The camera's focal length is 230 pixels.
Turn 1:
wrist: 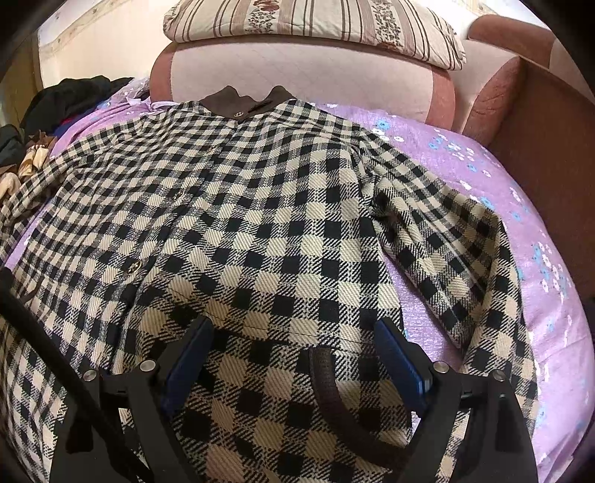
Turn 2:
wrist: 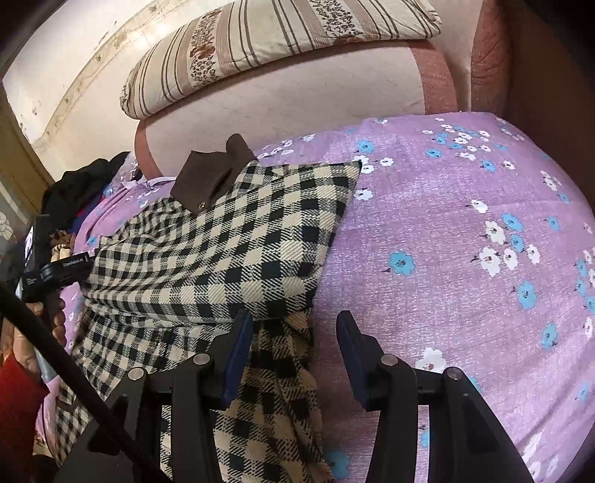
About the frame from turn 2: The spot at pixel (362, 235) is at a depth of 20.2 cm.
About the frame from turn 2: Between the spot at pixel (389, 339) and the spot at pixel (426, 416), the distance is 6.4 cm.
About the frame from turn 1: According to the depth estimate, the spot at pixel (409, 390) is 6.4 cm from the camera.
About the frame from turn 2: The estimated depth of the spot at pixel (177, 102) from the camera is 37.4 cm.
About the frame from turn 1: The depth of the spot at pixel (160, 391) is 5.6 cm.
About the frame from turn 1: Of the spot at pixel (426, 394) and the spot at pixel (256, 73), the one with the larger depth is the spot at pixel (256, 73).
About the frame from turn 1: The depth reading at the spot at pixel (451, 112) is 37.1 cm.
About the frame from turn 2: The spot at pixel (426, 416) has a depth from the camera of 10.0 cm.
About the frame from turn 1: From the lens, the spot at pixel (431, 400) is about 5.2 cm away.
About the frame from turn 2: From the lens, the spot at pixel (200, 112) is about 38.4 cm away.
